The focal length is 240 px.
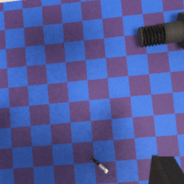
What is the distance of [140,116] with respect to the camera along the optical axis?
0.192 meters

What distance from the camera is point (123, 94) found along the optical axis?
0.195 metres

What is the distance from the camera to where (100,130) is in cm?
19.3

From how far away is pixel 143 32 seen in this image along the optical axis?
0.181 meters

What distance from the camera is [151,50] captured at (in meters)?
0.197

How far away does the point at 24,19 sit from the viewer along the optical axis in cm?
20.6

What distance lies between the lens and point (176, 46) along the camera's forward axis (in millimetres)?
196

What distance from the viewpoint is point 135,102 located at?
19.3 cm
